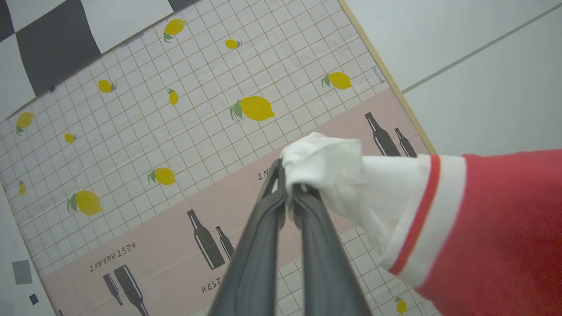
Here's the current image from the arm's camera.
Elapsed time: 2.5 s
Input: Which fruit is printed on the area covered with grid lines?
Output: Yellow lemons
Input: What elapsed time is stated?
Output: The stated elapsed time is 2.5 s.
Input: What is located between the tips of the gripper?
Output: A crumpled white item is between the tips of the gripper.
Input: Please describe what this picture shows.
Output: A gripper holds a crumpled white item beside a red and white sleeve, above a mat printed with lemons, bottles and a grid.
Input: How far does the surface at (x=138, y=143) sit from the lemon-print panel seen at (x=184, y=101) (m)?
Output: 0.193
Input: Give me the range from the camera to the lemon-print panel seen at (x=184, y=101). Report lengths in m.
Output: 0.662
